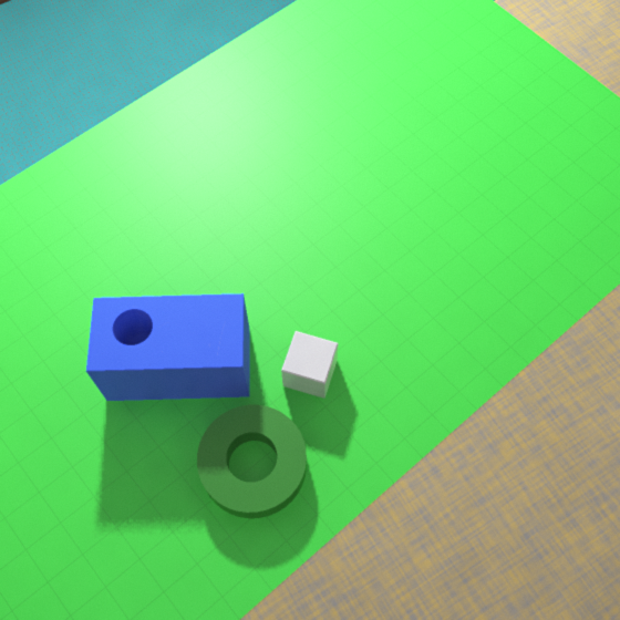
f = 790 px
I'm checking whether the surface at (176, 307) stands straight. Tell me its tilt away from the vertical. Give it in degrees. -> 90
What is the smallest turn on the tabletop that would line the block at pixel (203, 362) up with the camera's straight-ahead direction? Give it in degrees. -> 89
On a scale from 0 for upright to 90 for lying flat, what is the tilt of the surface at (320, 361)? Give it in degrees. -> 90
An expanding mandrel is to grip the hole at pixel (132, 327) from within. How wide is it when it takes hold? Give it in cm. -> 2.5
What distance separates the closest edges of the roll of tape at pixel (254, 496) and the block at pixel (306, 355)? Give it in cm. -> 2.2
